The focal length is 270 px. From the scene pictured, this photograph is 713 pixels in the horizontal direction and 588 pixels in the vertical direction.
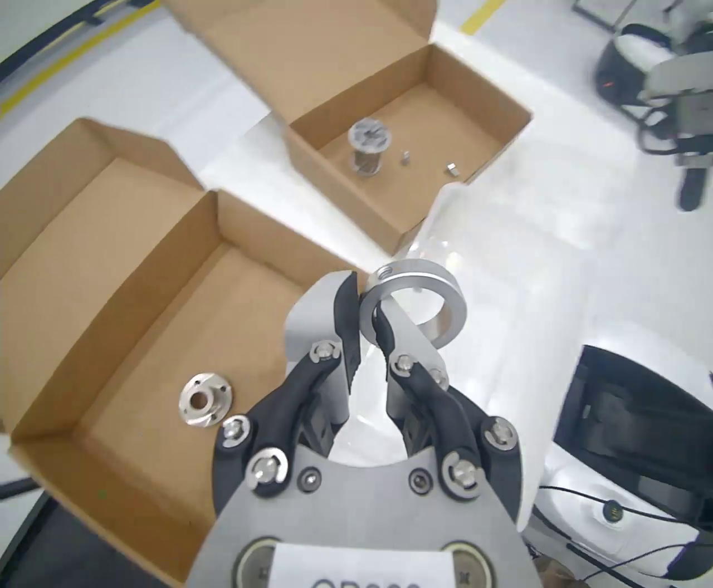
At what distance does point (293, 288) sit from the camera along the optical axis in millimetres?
344

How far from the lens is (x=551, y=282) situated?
0.368 m

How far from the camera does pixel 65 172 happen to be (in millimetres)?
310

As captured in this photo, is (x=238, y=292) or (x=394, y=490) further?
(x=238, y=292)

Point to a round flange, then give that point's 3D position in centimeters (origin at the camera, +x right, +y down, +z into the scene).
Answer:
(213, 389), at (-15.7, 10.5, 29.6)

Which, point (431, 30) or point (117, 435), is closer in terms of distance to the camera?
point (117, 435)

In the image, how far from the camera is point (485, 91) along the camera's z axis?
15.93 inches

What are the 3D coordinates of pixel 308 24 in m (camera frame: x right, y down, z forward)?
(-0.066, -0.401, 0.369)

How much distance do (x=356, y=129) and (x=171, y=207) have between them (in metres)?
0.251

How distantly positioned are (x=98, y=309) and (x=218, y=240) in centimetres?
14.8

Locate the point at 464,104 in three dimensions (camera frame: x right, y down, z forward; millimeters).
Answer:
(194, -333, 446)

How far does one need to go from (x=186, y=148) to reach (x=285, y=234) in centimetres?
98.8

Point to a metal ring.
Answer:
[414,272]

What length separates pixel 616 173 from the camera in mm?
453

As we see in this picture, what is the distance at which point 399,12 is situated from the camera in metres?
0.406

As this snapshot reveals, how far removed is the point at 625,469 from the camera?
23.33 inches

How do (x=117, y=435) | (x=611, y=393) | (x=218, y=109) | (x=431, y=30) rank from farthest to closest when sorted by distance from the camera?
(x=218, y=109) > (x=611, y=393) > (x=431, y=30) > (x=117, y=435)

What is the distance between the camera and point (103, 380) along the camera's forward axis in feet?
0.938

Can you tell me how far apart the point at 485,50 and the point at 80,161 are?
736 millimetres
